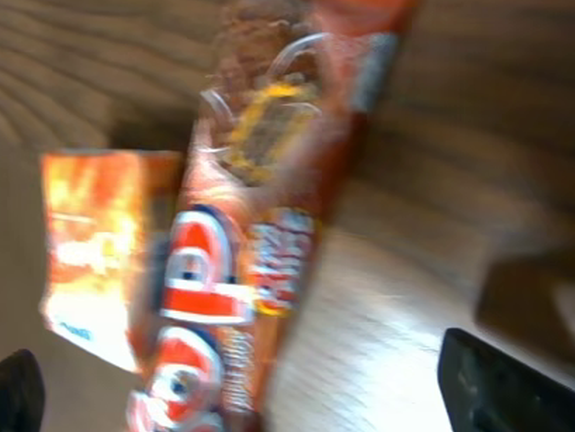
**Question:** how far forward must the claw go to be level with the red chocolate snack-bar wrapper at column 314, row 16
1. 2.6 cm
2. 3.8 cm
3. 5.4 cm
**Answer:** 3. 5.4 cm

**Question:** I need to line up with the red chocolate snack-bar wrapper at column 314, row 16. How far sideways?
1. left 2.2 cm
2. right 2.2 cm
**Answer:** 2. right 2.2 cm

